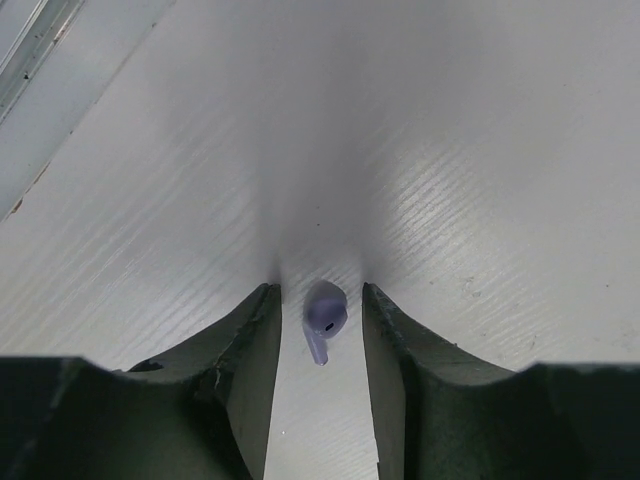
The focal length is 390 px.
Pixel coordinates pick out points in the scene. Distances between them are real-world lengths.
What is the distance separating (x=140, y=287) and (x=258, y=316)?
0.070 metres

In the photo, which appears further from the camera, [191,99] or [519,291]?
[519,291]

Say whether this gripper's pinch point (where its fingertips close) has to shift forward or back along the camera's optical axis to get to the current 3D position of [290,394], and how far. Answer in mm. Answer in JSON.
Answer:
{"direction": "forward", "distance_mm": 27}

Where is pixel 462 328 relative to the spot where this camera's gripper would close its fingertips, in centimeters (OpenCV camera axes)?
(5.7, 1.6, 0.8)

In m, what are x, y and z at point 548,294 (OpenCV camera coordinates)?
(0.088, 0.019, 0.149)

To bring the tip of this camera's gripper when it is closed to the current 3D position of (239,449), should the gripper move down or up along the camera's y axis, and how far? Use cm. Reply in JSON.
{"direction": "down", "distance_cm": 2.4}

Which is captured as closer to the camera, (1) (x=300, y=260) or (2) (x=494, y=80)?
(2) (x=494, y=80)

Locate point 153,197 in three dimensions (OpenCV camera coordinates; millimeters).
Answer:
(-58, -16, 135)

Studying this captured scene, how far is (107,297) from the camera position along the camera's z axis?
154 mm

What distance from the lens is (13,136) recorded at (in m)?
0.129

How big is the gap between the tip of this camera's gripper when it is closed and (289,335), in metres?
0.026

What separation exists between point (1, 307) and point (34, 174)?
64mm

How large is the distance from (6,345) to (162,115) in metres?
0.128

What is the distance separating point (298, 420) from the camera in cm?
18.4

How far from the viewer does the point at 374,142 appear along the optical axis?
0.410 feet

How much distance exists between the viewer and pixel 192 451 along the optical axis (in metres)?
0.060

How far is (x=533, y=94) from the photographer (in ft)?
0.385

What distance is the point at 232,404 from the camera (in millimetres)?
73

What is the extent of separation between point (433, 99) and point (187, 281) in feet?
0.354

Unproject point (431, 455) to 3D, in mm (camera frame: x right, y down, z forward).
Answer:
(18, 33, 61)

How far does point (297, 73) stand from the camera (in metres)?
0.116

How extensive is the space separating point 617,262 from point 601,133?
0.051 m

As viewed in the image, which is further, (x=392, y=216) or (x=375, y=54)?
(x=392, y=216)

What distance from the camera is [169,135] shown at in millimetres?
126

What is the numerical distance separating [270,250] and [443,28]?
89 mm
